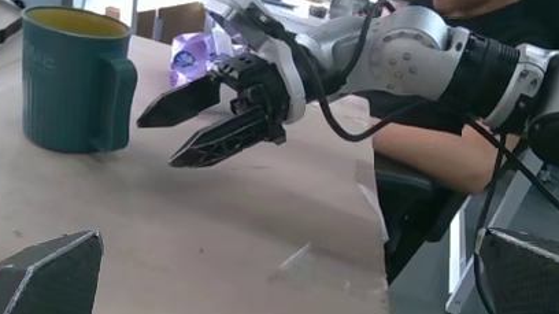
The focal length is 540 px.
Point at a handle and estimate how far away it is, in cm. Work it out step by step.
Location: (113, 135)
Edge pixels: (112, 150), (120, 58)
Apparent size = √((120 - 112)² + (150 - 58)²) = 92 px
Physical size ≈ 6.9 cm
Distance from the camera = focal length · physical size / apparent size = 540 · 6.9 / 92 = 40.5 cm
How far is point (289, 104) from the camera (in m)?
0.39
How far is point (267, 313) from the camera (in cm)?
31.0
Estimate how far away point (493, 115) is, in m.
0.40
